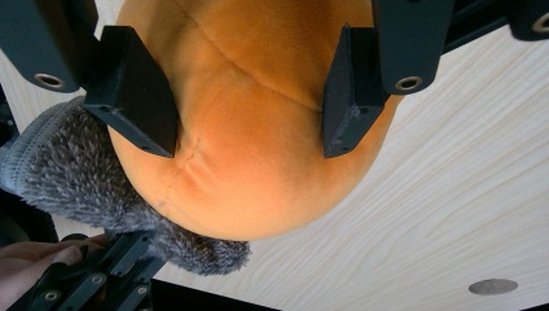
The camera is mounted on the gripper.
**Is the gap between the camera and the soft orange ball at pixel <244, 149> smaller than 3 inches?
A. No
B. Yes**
A

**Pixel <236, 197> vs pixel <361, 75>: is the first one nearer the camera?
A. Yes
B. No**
B

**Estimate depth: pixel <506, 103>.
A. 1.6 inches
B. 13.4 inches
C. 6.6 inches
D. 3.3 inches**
C

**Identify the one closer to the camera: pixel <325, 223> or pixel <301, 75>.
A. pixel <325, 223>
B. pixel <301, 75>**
B

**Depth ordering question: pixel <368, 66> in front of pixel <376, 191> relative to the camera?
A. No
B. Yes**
B

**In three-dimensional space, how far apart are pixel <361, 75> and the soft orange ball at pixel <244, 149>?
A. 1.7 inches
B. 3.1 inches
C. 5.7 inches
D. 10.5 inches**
A

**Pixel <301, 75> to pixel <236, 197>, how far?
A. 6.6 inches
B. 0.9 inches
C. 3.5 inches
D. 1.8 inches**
D

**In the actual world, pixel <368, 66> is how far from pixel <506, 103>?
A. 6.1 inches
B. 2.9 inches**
A

